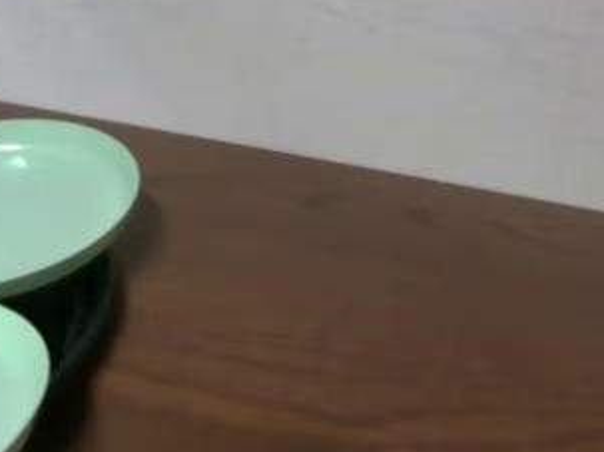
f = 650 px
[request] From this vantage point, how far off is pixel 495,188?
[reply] 23.2 inches.
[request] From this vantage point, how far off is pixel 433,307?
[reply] 16.7 inches.
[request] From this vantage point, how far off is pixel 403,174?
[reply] 23.5 inches.
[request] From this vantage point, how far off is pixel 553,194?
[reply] 22.9 inches.
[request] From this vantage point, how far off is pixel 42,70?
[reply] 23.9 inches.
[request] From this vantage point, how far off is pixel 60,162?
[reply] 17.9 inches.
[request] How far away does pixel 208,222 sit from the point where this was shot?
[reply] 18.6 inches.
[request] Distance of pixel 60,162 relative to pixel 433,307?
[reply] 10.9 inches.
